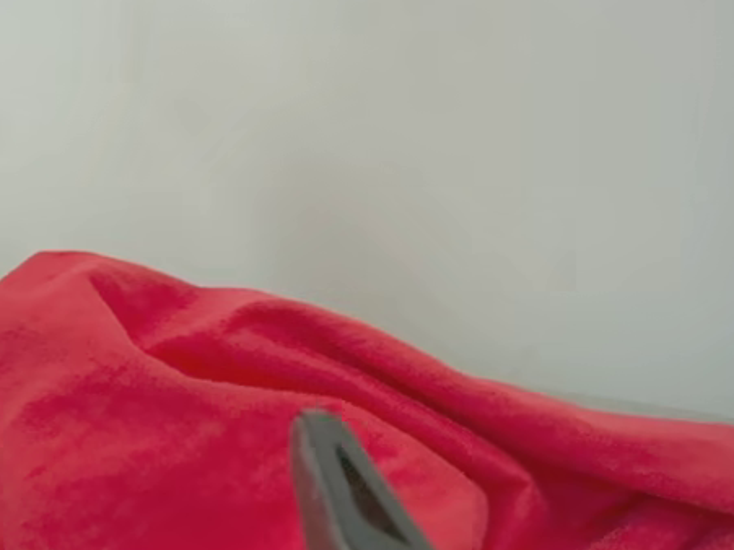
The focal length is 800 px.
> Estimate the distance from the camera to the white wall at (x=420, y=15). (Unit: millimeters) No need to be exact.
475mm
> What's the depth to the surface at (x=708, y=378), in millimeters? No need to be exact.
483mm
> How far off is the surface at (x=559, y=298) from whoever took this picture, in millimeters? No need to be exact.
495mm
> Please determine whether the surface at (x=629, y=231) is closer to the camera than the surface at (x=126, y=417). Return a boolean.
False
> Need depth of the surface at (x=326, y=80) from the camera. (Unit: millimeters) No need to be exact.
499mm
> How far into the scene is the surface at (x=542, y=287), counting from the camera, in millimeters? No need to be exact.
496mm
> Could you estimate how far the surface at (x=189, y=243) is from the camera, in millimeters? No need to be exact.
559mm
